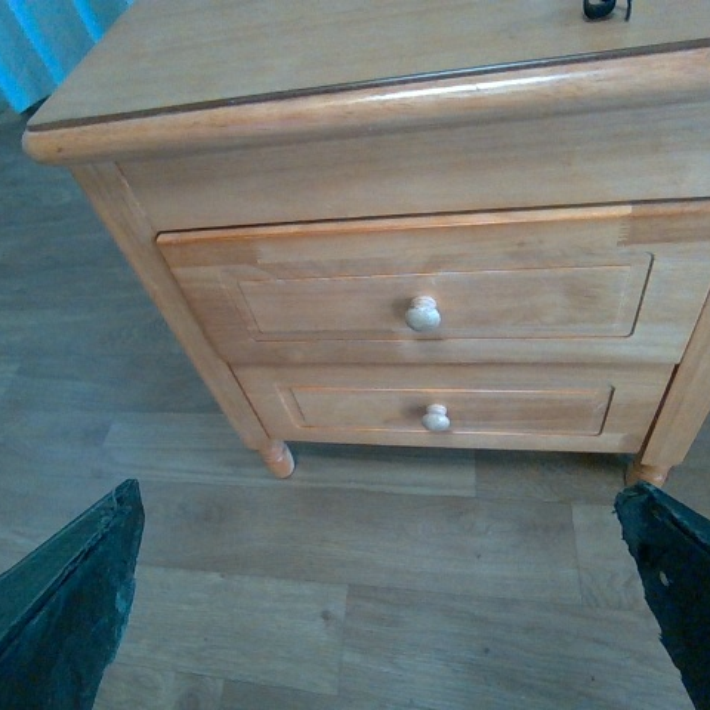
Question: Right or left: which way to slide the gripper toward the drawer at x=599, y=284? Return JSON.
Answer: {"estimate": "right"}

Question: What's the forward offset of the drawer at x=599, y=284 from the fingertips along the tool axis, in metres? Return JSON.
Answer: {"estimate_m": 0.288}

